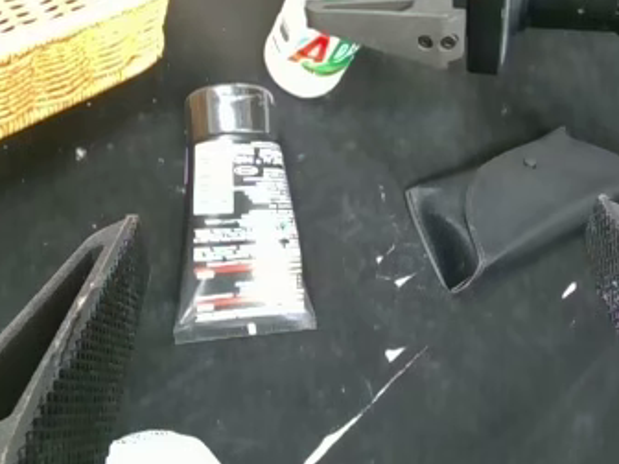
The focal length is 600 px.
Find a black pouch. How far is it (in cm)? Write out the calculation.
Pixel: (500, 210)
Edge pixels: (503, 154), (550, 244)
Span in pixels = sqrt((550 - 503)^2 + (244 - 154)^2) = 102 px
Physical span ≈ 6.5 cm
Distance from the camera = focal length * physical span / span in pixels = 600 * 6.5 / 102 = 38.2 cm
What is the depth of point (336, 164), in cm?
36.8
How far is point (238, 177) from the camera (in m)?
0.299
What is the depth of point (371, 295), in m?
0.345
